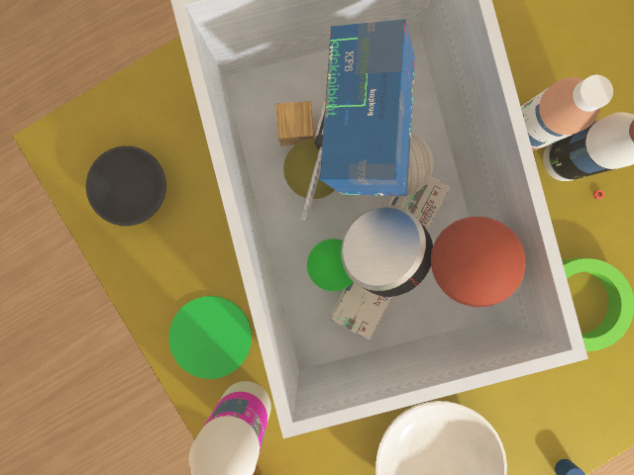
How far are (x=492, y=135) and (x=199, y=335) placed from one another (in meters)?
0.385

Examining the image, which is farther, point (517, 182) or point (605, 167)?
point (605, 167)

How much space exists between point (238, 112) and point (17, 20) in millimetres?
1131

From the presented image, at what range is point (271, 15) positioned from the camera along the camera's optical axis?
452mm

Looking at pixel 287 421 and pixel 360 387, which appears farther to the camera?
pixel 360 387

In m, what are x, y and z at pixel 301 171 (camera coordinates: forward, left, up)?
(0.499, 0.016, 0.069)

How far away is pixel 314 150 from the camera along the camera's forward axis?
49.9cm

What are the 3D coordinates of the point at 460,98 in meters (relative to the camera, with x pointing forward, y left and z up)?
(0.494, -0.149, 0.145)

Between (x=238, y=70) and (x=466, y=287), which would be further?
(x=238, y=70)

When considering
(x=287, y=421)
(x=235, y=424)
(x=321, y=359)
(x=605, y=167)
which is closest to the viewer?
(x=287, y=421)

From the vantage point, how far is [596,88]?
17.10 inches

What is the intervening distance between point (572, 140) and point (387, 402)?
0.339 m

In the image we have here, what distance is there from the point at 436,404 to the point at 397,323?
3.84 inches

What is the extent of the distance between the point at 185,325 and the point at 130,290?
0.078 meters

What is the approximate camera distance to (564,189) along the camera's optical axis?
0.566 m

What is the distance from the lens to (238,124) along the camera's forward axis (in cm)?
56.3

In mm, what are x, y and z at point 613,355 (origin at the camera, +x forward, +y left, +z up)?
(563, -351, -140)

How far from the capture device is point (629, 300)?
0.540m

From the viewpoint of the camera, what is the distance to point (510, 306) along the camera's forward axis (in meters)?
0.504

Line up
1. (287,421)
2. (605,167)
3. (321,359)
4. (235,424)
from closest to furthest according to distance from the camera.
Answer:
(287,421)
(235,424)
(605,167)
(321,359)

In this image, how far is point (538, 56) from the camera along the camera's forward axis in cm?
56.9

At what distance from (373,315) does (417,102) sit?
0.256m

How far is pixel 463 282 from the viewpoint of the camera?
15.70 inches
